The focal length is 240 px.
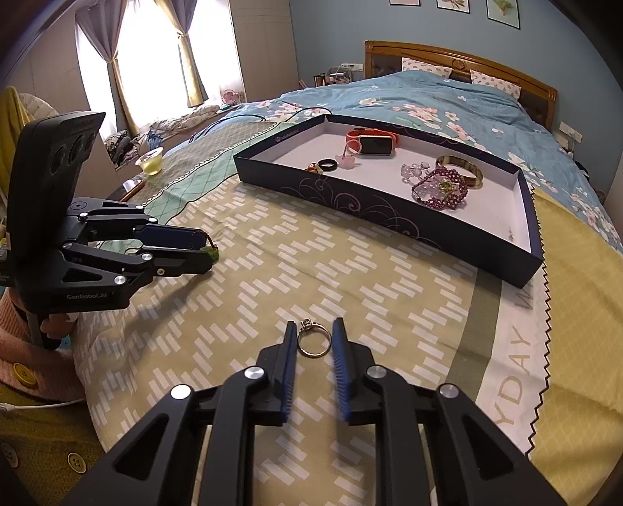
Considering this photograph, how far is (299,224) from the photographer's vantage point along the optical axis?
7.64 inches

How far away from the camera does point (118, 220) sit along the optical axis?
0.137 m

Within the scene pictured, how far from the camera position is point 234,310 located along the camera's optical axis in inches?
5.74

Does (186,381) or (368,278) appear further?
(368,278)

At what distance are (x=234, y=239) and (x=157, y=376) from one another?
12.3cm

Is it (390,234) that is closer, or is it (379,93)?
(390,234)

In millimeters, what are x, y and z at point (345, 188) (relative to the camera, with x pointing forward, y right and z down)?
(177, 25, -63)

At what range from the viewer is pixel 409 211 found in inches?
6.17

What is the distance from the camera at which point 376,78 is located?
1.295 meters

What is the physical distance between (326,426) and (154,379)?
10.7cm

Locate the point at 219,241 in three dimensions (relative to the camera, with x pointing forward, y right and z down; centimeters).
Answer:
(19.0, -7.8, -2.4)

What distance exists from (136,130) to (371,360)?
250.4 centimetres

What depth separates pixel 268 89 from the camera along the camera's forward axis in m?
2.071

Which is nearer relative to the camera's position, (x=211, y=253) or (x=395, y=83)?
(x=211, y=253)

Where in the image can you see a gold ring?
[314, 339]

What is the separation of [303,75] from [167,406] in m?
3.227

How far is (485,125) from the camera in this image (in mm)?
695

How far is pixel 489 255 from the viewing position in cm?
13.5
